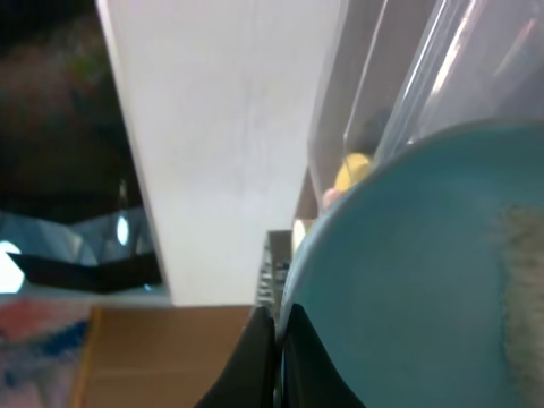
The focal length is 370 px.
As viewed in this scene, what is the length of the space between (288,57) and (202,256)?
2.109ft

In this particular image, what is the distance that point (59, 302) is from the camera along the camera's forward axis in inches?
55.75

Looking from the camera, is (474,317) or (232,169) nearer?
(474,317)

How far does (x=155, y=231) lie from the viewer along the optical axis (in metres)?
0.944

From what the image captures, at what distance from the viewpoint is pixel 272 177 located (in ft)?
2.681

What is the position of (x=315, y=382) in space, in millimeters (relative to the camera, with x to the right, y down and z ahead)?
(7, 30, 61)

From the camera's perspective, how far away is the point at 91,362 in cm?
130.4

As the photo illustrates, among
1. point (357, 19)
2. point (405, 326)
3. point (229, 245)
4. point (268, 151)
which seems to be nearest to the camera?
point (405, 326)

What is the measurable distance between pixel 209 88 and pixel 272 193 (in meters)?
0.306

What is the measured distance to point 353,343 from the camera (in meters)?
0.125

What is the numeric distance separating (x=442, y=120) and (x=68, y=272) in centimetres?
151.9

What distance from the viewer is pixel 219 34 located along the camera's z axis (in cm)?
55.8

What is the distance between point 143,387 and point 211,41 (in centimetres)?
116.9

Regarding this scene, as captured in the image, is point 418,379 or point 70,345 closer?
point 418,379

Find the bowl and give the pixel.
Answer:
(445, 249)

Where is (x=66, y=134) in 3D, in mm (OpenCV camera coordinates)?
(-501, -170, 891)

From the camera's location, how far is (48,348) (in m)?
1.317

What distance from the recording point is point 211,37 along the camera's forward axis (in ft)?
1.844
